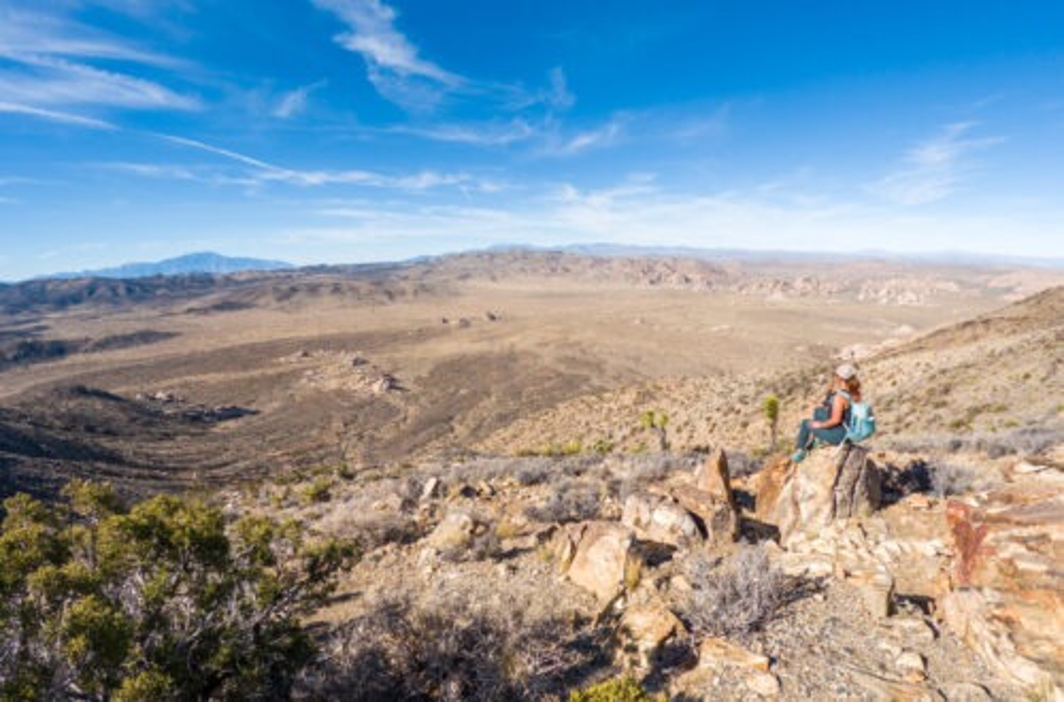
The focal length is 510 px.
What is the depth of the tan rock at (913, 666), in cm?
416.0
